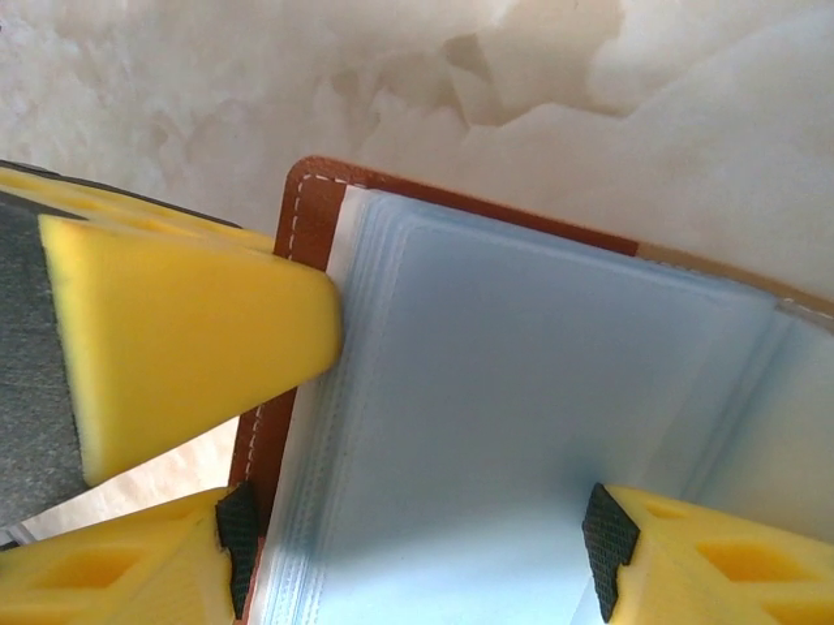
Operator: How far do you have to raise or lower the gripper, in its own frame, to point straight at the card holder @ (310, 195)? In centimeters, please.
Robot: Up: 5.5 cm
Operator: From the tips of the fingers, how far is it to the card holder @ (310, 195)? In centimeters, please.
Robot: 5.9 cm
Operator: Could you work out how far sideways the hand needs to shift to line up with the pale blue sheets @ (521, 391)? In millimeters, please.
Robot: Right: 16 mm
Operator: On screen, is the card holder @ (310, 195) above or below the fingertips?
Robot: Above
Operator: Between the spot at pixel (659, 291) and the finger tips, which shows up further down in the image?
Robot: The finger tips
